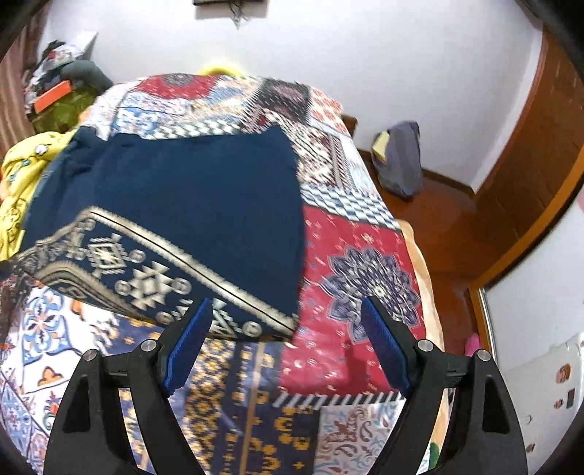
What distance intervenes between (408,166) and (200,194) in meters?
1.284

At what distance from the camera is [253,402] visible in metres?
0.135

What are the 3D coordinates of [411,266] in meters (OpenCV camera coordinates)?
(0.158, 0.031, 0.249)

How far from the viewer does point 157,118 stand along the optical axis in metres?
0.432

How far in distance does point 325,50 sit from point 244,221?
4.110 feet

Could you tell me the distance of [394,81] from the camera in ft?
3.138

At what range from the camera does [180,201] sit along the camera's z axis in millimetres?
184

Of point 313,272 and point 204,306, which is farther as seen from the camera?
point 313,272

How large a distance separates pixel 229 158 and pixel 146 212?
9.6 cm

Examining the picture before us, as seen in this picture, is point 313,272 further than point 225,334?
Yes

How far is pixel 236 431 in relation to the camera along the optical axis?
0.384 ft

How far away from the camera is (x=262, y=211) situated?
0.636 feet

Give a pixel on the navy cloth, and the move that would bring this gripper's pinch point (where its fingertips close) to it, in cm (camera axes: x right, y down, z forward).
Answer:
[183, 205], offset (-9.1, -6.8, 5.3)

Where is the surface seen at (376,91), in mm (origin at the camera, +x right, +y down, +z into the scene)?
(537, -882, 1034)

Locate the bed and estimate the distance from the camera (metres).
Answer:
(365, 256), 0.239 metres

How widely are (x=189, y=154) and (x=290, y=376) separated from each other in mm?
230

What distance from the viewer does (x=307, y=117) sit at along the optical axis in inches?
19.41

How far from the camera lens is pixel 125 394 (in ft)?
0.357

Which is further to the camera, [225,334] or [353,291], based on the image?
[353,291]
